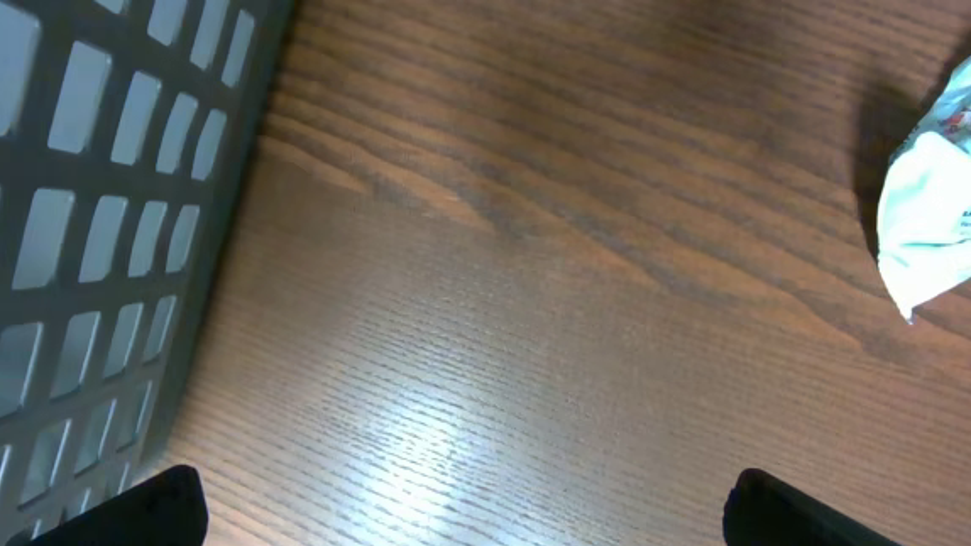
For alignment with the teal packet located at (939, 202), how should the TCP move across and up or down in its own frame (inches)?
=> right 6.9, up 0.7
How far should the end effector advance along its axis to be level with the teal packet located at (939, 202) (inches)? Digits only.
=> 4.9
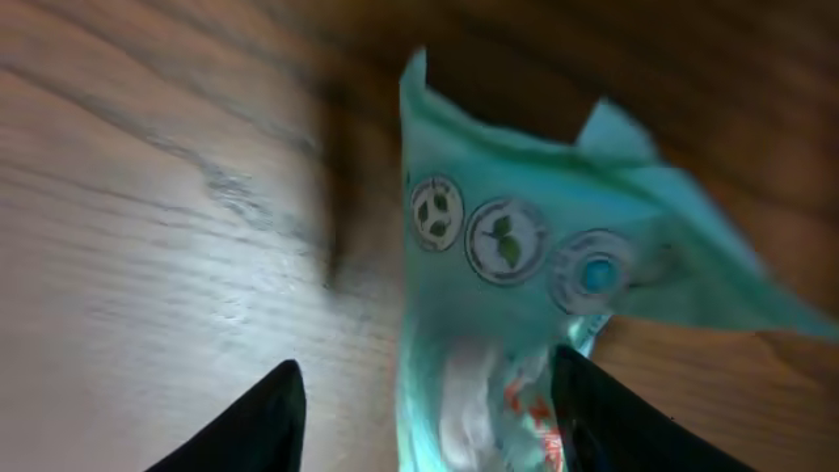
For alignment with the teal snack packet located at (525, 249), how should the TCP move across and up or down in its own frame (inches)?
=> right 1.1, up 1.0
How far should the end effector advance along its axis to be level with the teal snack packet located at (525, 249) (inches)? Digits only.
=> 0.8
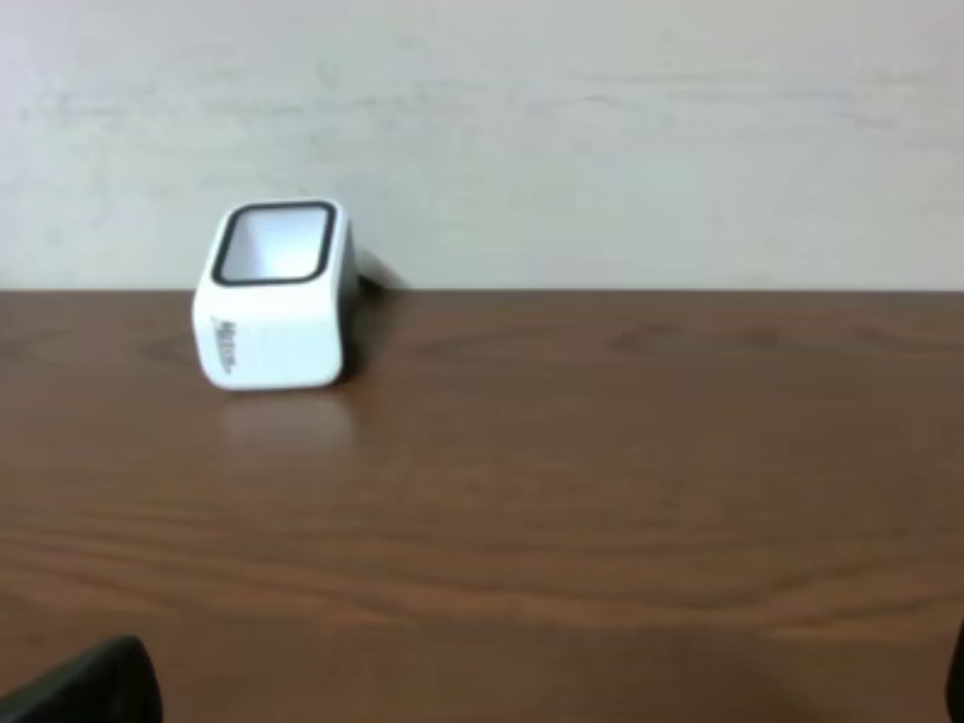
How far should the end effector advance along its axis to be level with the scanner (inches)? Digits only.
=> 14.9
